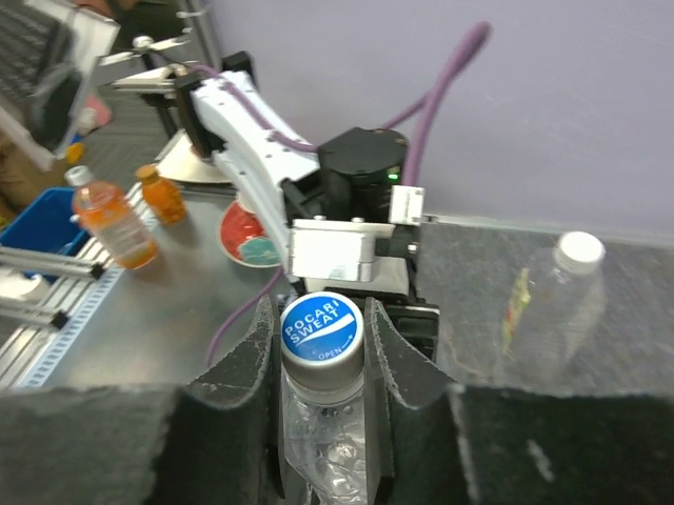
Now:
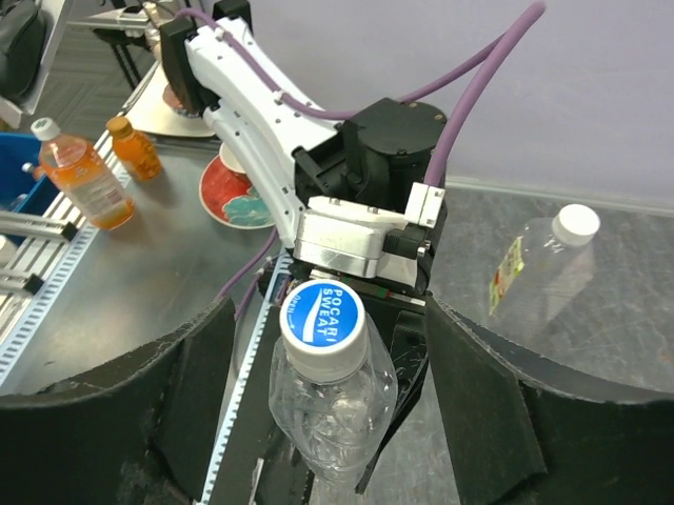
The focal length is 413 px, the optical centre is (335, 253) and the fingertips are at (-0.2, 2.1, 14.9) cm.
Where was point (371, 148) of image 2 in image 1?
[334, 170]
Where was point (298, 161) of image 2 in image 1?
[285, 191]
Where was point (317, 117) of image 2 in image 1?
[304, 151]
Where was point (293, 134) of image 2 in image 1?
[281, 167]
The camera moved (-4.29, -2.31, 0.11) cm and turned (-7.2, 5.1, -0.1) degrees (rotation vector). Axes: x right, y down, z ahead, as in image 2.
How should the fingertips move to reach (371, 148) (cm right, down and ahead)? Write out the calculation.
Same point in image 1: (334, 170)
Lens distortion: small
Corrected for the turn = (334, 170) rotated by (7.2, -5.1, 0.1) degrees = (297, 114)
Shift in x = 297 - 371 = -74 px
Pixels from centre = 297 - 335 = -38 px
Depth = (focal length * move right - pixels from centre * move ahead) / shift = (413 * (-4.29) - (-38) * 0.11) / (-74) = (-1771.77 - (-4.18)) / (-74) = -1767.59 / (-74) = 23.9 cm
Right of the camera = (x - centre x) * depth / focal length = (371 - 335) * 23.9 / 413 = 2.1 cm
Down from the camera = (y - centre y) * depth / focal length = (148 - 253) * 23.9 / 413 = -6.1 cm
From the fingertips = (right, down, depth) - fingertips = (2.1, -6.1, 23.9) - (-0.2, 2.1, 14.9) = (2.3, -8.2, 9.0) cm
If I closed now, would that point be between the fingertips? no
